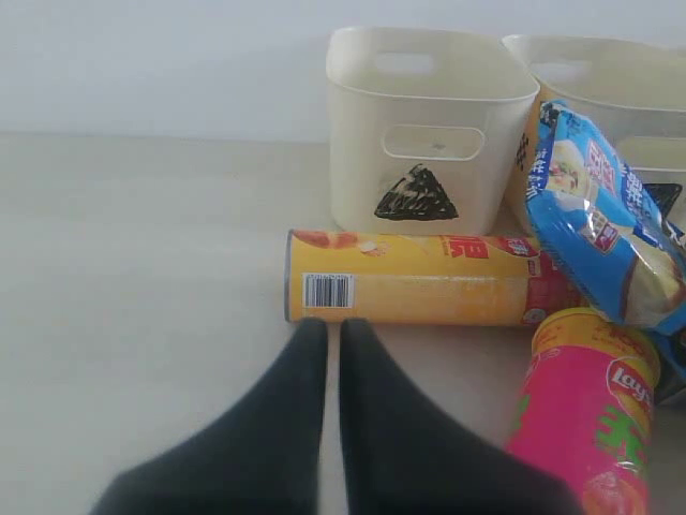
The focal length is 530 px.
Does the yellow chip can @ 418,279 lie on the left-hand or right-hand side of the gripper?
right

Could you tell me how far to the left or right the blue-and-white bag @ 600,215 is from the fingers?
0.126 m to the right

Quick check: fingertips to the pink can @ 584,408, along the approach axis, how far?
0.104 m

Is the blue-and-white bag still farther away than 0.28 m along the line the tool tip is pointing?
no

Let me know the depth of the yellow chip can @ 418,279.
0.338 m

Which side of the fingers is the pink can @ 584,408 on, and how far over?
0.112 m to the right

In the wrist image, what vertical offset does the pink can @ 584,408 have from the end effector's pointing axis?
0.092 m down

